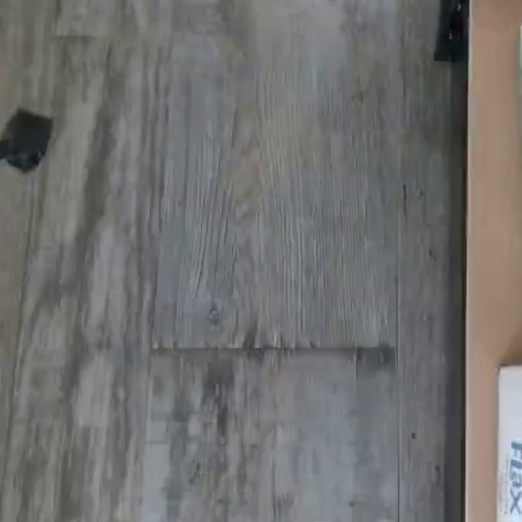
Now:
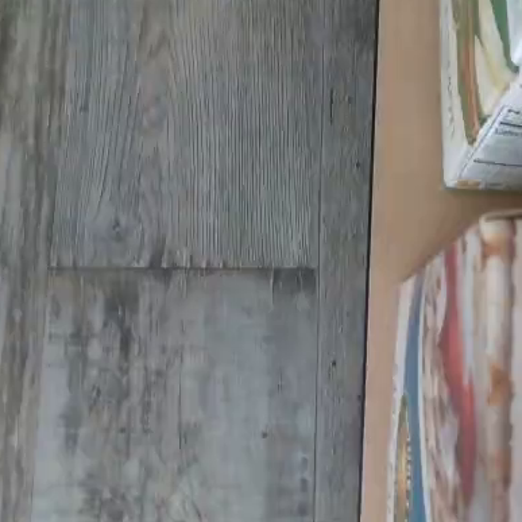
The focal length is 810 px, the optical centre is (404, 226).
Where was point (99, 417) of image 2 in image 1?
[199, 489]
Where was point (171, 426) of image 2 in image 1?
[266, 497]
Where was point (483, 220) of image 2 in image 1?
out of view
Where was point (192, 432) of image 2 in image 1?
[285, 502]
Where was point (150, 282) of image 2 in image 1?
[244, 362]
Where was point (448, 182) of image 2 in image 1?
out of view
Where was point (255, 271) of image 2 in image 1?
[340, 350]
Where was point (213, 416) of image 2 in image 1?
[304, 486]
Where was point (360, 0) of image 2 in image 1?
[428, 106]
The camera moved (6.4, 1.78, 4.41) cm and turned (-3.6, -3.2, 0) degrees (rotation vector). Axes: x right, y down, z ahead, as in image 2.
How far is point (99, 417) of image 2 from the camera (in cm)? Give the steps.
In image 1: (199, 489)
Lens distortion: small
Corrected for the turn = (199, 489) rotated by (3.6, 3.2, 0) degrees = (250, 431)
Shift in x = 250 - 99 = 151 px
Pixels from centre = 250 - 404 = -154 px
Depth = (focal length * move right - pixels from centre * move ahead) / shift = (810 * 6.4 - (-154) * 4.41) / 151 = (5184 - (-679.14)) / 151 = 5863.14 / 151 = 38.8 cm
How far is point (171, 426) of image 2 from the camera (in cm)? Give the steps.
In image 1: (266, 497)
Lens distortion: small
Corrected for the turn = (266, 497) rotated by (3.6, 3.2, 0) degrees = (314, 440)
Shift in x = 314 - 171 = 143 px
Pixels from centre = 314 - 404 = -90 px
Depth = (focal length * move right - pixels from centre * move ahead) / shift = (810 * 6.4 - (-90) * 4.41) / 143 = (5184 - (-396.9)) / 143 = 5580.9 / 143 = 39.0 cm
